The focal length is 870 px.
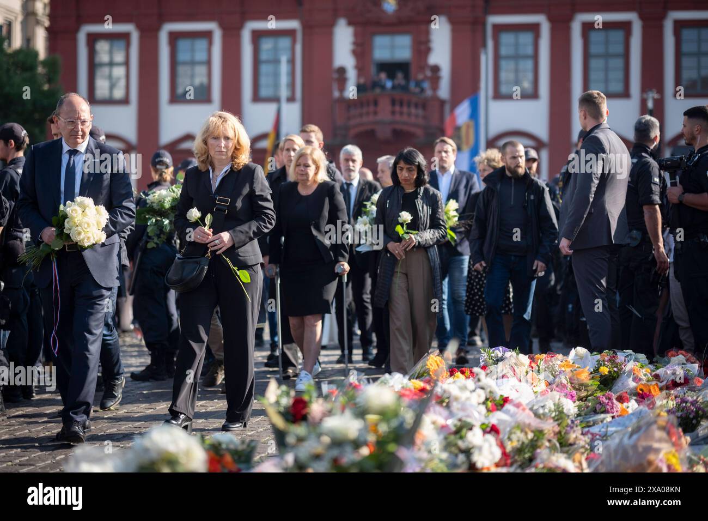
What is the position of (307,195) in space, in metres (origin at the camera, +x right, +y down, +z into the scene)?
(-0.42, -0.59, 7.87)

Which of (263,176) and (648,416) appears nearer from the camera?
(648,416)

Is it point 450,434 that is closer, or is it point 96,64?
point 450,434

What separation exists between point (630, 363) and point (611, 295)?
153 cm

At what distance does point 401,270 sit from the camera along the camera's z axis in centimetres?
784

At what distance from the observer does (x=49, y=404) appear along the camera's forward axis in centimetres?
729

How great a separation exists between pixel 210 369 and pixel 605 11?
2354 cm

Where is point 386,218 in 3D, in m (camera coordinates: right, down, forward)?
(0.30, -0.38, 8.00)

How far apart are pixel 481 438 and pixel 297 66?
26.5m

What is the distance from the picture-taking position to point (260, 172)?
20.4 ft

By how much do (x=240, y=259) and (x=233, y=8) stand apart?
24655 millimetres

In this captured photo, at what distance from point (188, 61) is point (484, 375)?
2657 cm

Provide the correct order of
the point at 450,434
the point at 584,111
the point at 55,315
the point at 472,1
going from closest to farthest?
the point at 450,434
the point at 55,315
the point at 584,111
the point at 472,1

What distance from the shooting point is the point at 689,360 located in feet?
21.0

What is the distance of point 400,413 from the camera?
301cm

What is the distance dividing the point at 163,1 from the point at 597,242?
25.2 metres

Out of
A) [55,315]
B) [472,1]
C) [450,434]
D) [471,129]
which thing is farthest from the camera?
[472,1]

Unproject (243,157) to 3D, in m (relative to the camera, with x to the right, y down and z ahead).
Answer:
(-0.78, -0.72, 6.13)

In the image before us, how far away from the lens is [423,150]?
27922 millimetres

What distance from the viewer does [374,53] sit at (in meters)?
28.6

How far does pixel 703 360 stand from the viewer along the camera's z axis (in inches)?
252

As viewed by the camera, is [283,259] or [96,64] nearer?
[283,259]

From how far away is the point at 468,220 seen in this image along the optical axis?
31.2ft
